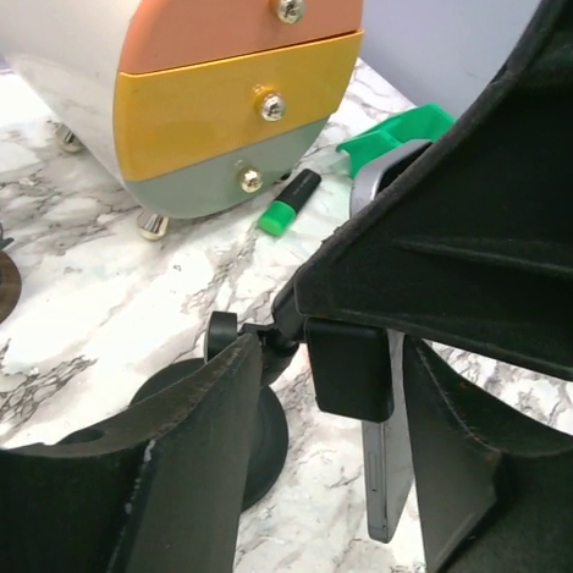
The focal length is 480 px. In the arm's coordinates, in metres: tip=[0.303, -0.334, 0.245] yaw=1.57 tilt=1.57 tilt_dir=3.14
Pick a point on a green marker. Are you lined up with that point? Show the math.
Green marker: pixel (288, 203)
Going straight down, the gripper lands at: (331, 346)
Error right in the picture ≈ 0.008 m, ignoring height (the point only appears left of the landing spot because of the viewpoint)
Error up in the picture ≈ 0.290 m
Picture right, in the arm's axes = (cos(yaw), sin(yaw)) = (cos(1.57), sin(1.57)) = (0.001, 1.000)
Picture up, in the arm's axes = (-sin(yaw), cos(yaw)) = (-1.000, 0.001)
Move = error right × picture right + error up × picture up = 0.008 × (0.001, 1.000) + 0.290 × (-1.000, 0.001) = (-0.290, 0.008) m
Target = tip + move = (0.303, -0.334) + (-0.290, 0.008) = (0.013, -0.326) m
Length of the move = √((-0.290)² + 0.008²) = 0.290 m
Lined up (within 0.02 m)? 0.290 ≥ 0.02, so no
